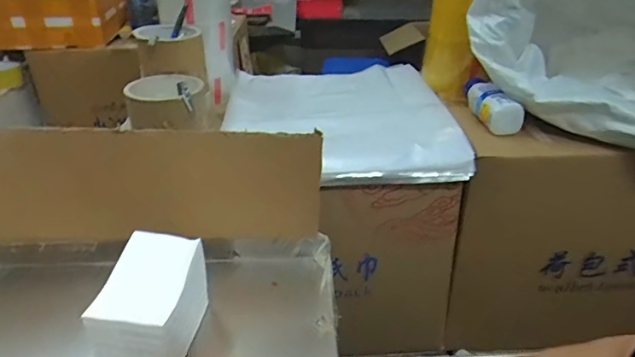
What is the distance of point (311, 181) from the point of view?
1.685ft

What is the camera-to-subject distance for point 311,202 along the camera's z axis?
531 mm

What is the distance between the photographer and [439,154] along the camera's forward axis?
618 millimetres

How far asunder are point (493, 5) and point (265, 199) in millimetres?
382

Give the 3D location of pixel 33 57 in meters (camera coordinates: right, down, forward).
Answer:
(-0.685, -0.292, 1.154)

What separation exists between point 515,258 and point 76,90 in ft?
3.57

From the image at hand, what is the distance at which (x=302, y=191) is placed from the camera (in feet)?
1.71

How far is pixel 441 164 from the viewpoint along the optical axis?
613mm

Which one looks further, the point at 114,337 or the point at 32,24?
the point at 32,24

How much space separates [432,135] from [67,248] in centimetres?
46.6

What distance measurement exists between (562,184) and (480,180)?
110 millimetres

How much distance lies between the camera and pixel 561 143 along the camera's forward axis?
634 millimetres

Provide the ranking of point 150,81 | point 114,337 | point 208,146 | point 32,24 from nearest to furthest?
point 114,337 → point 208,146 → point 150,81 → point 32,24

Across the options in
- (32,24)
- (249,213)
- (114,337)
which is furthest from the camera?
(32,24)

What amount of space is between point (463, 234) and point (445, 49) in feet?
1.08

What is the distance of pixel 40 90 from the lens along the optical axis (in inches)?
47.32

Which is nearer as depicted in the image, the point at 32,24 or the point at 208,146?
the point at 208,146

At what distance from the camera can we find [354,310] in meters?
0.73

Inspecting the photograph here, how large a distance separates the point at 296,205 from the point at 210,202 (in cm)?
9.5

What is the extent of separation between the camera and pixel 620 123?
592 millimetres

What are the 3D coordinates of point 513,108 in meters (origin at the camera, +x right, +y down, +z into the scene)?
(0.263, -0.094, 0.641)

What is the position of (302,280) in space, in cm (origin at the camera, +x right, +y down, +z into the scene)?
(-1.7, 11.9, 55.6)

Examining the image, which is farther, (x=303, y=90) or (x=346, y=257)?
(x=303, y=90)
